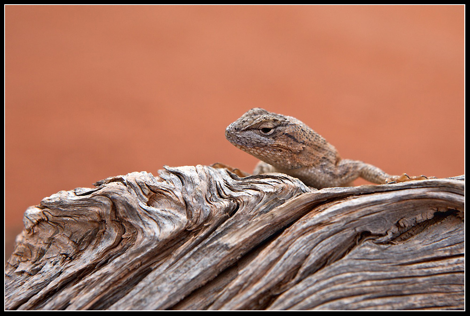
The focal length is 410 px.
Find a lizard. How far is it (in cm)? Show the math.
Location: (300, 151)
Endpoints: (228, 126), (426, 178)
Apparent span = sqrt((426 - 228)^2 + (178 - 126)^2) = 205 px
Physical span ≈ 5.0 cm
Distance = focal length * physical span / apparent span = 410 * 5.0 / 205 = 10.0 cm
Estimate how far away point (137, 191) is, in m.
0.08
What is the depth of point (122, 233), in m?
0.08
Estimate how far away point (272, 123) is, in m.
0.10
